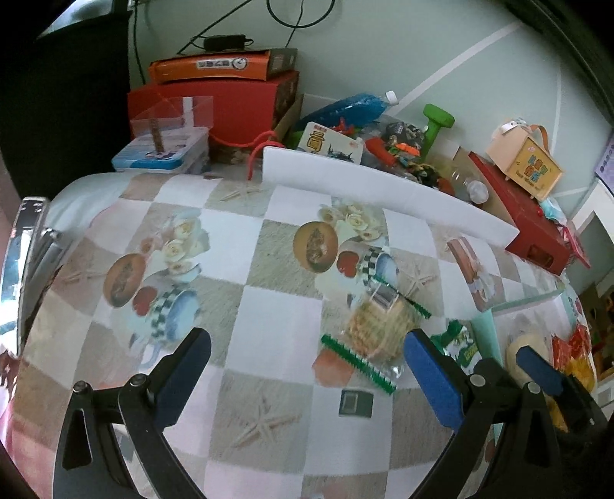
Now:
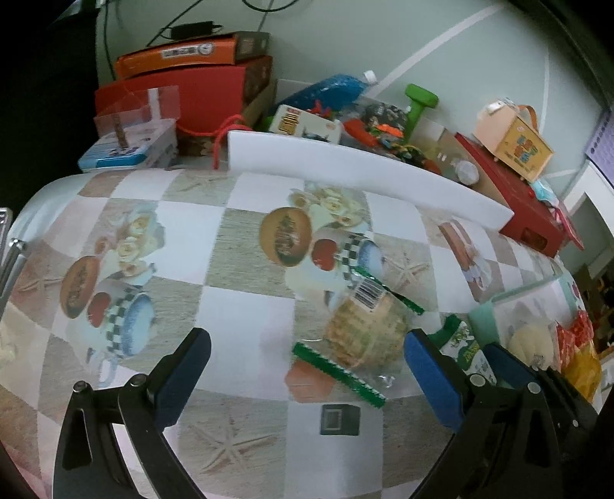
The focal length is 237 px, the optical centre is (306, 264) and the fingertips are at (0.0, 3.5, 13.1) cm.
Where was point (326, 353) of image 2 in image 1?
[348, 344]
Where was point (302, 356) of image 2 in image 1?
[328, 345]
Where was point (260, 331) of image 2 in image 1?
[292, 324]
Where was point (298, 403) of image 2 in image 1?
[322, 387]
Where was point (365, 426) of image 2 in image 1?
[377, 410]
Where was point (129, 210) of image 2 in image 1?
[173, 215]
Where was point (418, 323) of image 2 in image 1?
[425, 325]
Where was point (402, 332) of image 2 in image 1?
[411, 330]
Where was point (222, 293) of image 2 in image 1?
[260, 292]
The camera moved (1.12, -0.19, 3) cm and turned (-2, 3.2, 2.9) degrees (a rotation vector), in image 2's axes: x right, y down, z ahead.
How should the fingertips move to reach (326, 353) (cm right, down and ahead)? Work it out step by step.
Match in image 1: (348, 344)
Lens distortion: small
Without the rotation = (348, 344) rotated by (2, -3.2, -2.9) degrees = (338, 332)
Parallax in y = 332 - 353 = -21 px
Pixels from centre = 332 - 264 = 68 px
Depth = (focal length · move down - pixels from centre · move ahead) / parallax = (237 · (-0.19) - 68 · 3) / (-21) = (-45.03 - 204) / (-21) = -249.03 / (-21) = 11.9 cm
Right of the camera ≈ 1.1 cm
Down from the camera ≈ 4.7 cm
Offset = (right, down, depth) - fingertips = (1.1, 4.7, 11.9) - (0.0, 3.5, 13.1) = (1.1, 1.2, -1.2) cm
Between the fingers? yes
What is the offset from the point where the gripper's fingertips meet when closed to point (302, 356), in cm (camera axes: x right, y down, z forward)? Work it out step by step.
Match in image 1: (328, 345)
Lens distortion: small
Without the rotation = (328, 345) rotated by (2, -3.2, -2.9) degrees = (318, 335)
Parallax in y = 335 - 356 = -21 px
Pixels from centre = 335 - 264 = 71 px
Depth = (focal length · move down - pixels from centre · move ahead) / parallax = (237 · (-0.19) - 71 · 3) / (-21) = (-45.03 - 213) / (-21) = -258.03 / (-21) = 12.3 cm
Right of the camera ≈ -0.2 cm
Down from the camera ≈ 5.0 cm
Offset = (right, down, depth) - fingertips = (-0.2, 5.0, 12.3) - (0.0, 3.5, 13.1) = (-0.2, 1.5, -0.8) cm
Between the fingers? maybe
